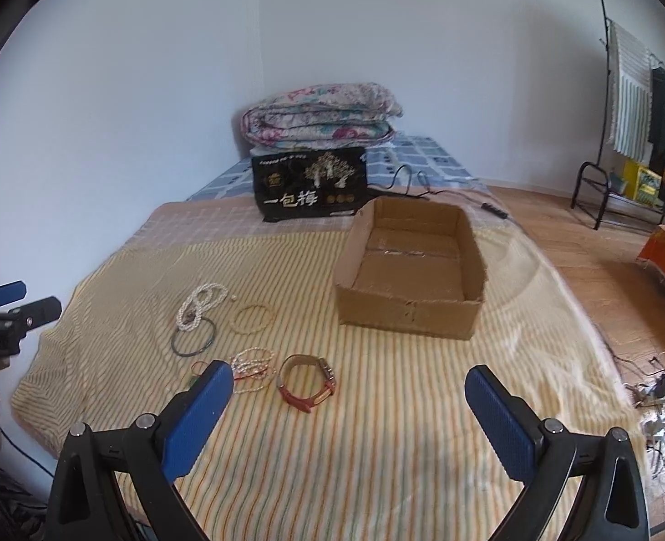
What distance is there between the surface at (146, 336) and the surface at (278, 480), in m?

As the crow flies, the surface at (146, 336) to the surface at (278, 480) is 0.28 metres.

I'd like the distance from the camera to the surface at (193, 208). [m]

The distance from the camera to the surface at (193, 208) is 0.71 metres.

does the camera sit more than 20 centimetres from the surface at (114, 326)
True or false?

true

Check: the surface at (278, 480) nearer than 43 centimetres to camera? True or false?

true

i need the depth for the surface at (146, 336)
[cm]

The surface at (146, 336) lies at roughly 33 centimetres from the camera.

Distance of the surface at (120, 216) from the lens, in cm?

From where the picture was taken, the surface at (120, 216) is about 58 centimetres away.

